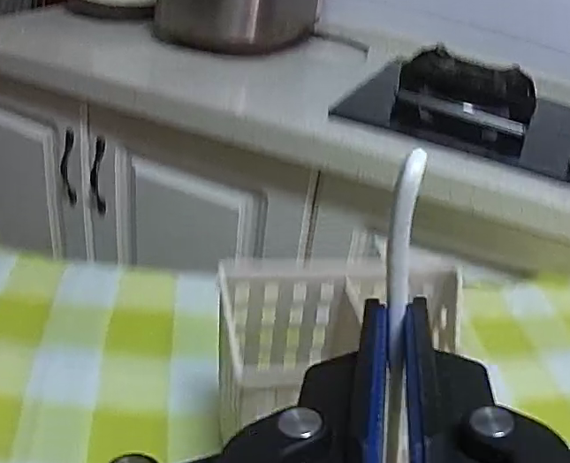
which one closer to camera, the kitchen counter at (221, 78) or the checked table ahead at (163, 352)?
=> the checked table ahead
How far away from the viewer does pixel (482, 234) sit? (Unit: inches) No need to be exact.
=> 25in
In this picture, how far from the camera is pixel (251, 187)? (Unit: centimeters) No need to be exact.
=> 74cm
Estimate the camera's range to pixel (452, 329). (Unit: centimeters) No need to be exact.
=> 33cm
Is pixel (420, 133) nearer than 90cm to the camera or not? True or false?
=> true
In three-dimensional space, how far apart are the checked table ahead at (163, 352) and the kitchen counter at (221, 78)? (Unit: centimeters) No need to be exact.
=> 48cm
